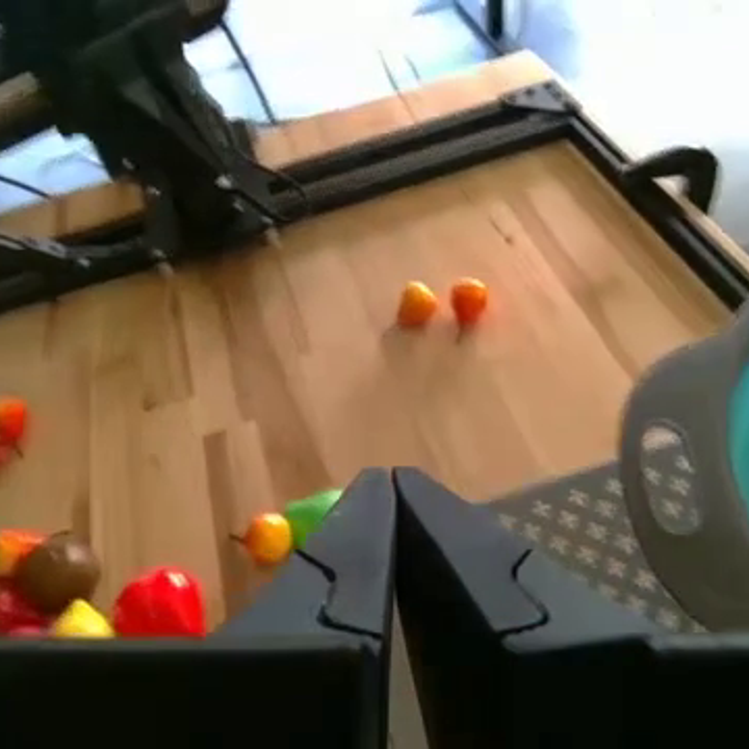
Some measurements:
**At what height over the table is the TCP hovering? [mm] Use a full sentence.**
The tool tip's height over the table is 307 millimeters.

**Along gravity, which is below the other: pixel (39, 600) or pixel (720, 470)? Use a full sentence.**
Of pixel (39, 600) and pixel (720, 470), pixel (39, 600) is lower.

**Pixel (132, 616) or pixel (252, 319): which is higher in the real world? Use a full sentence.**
The one that's higher is pixel (132, 616).

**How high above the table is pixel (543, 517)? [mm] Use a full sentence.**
Relative to the table, the height of pixel (543, 517) is 139 millimeters.

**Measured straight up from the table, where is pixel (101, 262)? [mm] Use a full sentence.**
Relative to the table, the height of pixel (101, 262) is 17 millimeters.

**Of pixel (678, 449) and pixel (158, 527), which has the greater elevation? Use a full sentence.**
The one that's higher is pixel (678, 449).

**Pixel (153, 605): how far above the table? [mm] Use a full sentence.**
Measured up from the table, pixel (153, 605) is at 25 millimeters.

